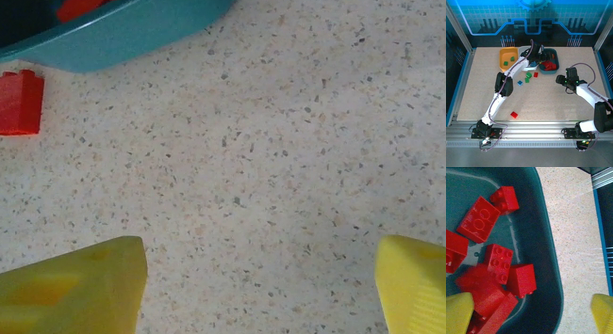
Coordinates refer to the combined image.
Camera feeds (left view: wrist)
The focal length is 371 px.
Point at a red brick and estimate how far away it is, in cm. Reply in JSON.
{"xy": [15, 103], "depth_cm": 23.6}
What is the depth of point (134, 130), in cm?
21.9
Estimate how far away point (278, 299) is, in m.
0.175
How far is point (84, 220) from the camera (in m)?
0.221
